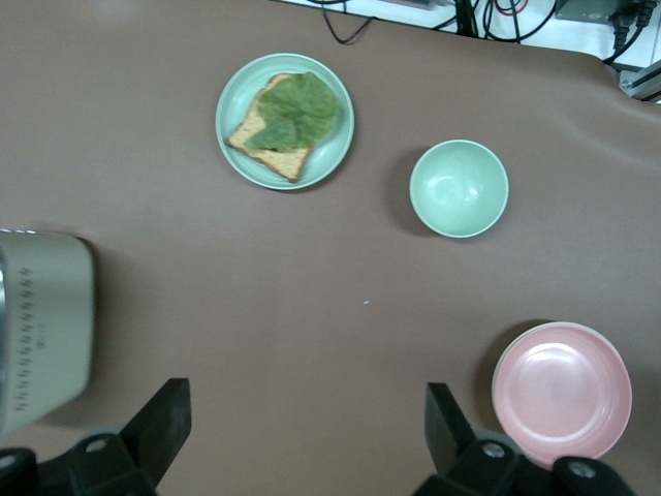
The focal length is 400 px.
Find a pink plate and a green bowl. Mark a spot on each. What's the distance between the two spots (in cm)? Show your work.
Pink plate: pixel (561, 388), depth ≈ 58.6 cm
Green bowl: pixel (460, 186), depth ≈ 58.5 cm
Gap in the image plane ≈ 33.3 cm
Depth gap = 58.6 - 58.5 = 0.1 cm
Total distance = √(gap in the image plane² + depth gap²) = √(33.3² + 0.1²) = 33.3 cm
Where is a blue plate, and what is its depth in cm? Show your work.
Pixel: (326, 155)
Edges: (215, 121), (353, 121)
Size in pixels = 353 - 215 = 138 px
Actual size ≈ 20.2 cm
Distance from the camera = focal length · actual size / size in pixels = 400 · 20.2 / 138 = 58.6 cm
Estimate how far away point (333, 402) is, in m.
0.603
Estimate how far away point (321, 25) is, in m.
0.601
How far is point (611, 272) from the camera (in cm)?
59.6
